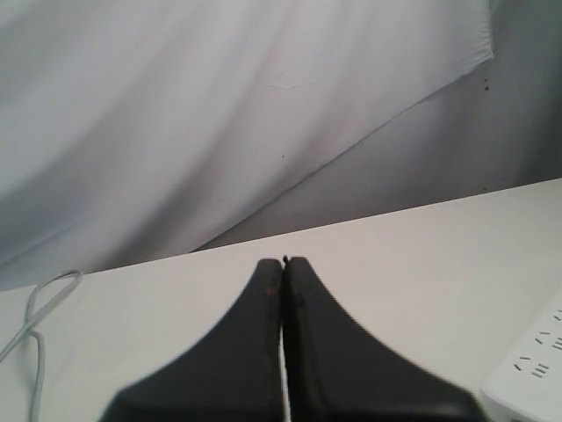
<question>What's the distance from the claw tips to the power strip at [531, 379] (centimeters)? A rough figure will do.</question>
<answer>32cm.</answer>
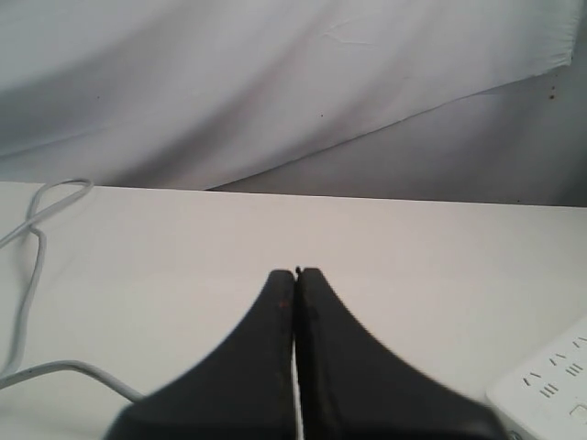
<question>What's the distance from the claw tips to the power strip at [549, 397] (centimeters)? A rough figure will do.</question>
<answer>32cm.</answer>
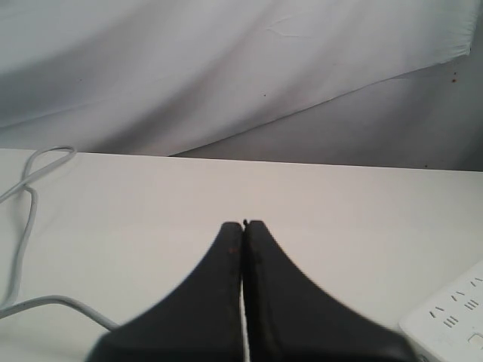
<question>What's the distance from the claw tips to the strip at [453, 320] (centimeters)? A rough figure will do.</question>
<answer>33cm.</answer>
